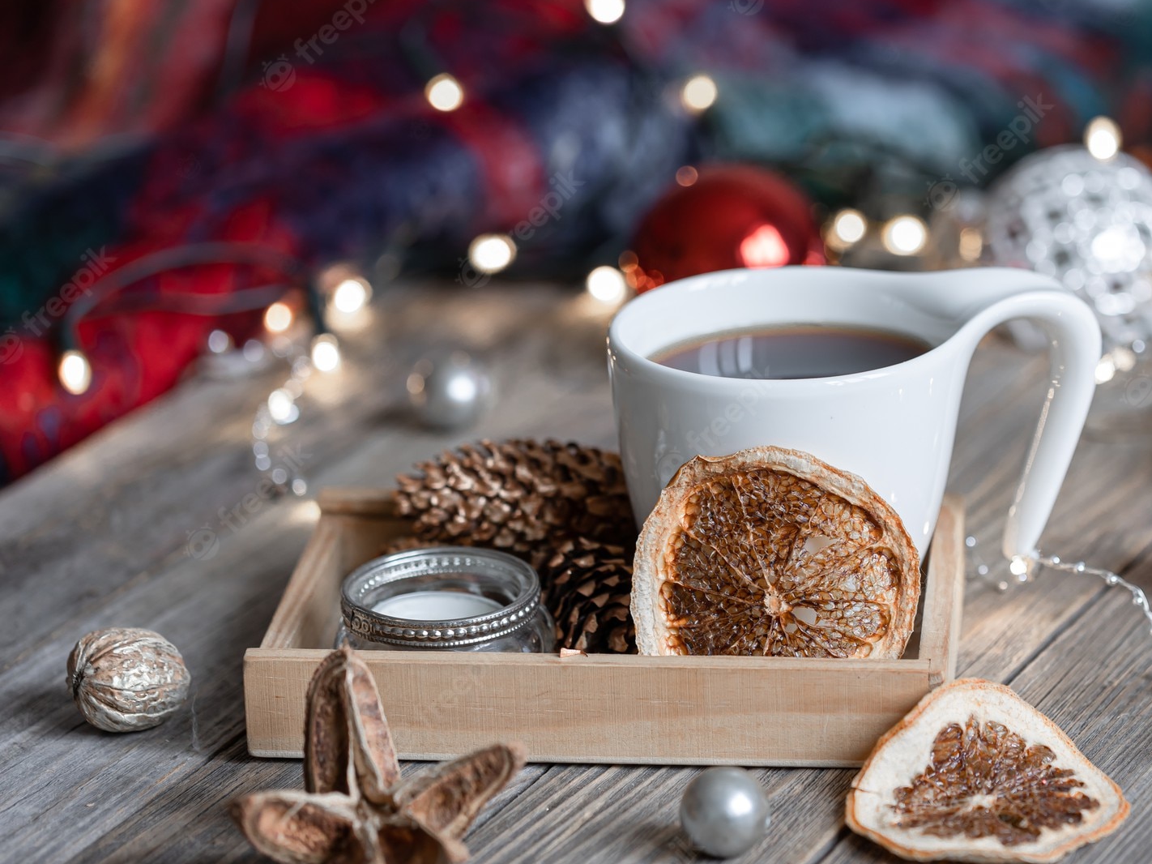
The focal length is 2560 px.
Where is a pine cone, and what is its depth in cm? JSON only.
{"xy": [517, 497], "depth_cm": 65.4}
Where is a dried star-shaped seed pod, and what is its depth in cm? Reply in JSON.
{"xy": [369, 793], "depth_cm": 56.3}
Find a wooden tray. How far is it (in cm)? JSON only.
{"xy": [598, 680], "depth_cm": 59.3}
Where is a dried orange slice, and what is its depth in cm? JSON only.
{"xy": [773, 563], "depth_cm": 60.3}
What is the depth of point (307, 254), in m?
0.867
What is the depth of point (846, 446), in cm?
60.5
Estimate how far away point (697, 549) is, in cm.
60.5
